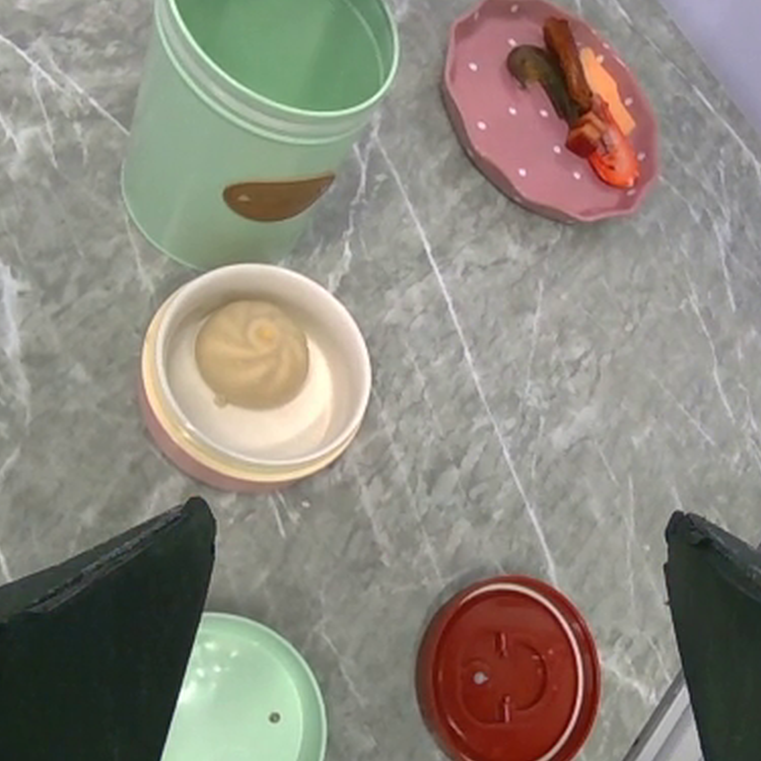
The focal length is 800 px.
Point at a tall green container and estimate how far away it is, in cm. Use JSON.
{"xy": [274, 37], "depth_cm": 40.9}
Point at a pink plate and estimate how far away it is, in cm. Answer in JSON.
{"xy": [508, 128], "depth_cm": 59.1}
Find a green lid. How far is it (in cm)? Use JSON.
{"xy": [248, 733], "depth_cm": 38.2}
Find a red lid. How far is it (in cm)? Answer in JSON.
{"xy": [508, 672], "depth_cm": 47.3}
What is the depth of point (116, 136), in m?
0.453
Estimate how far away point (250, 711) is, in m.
0.384
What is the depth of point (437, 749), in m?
0.445
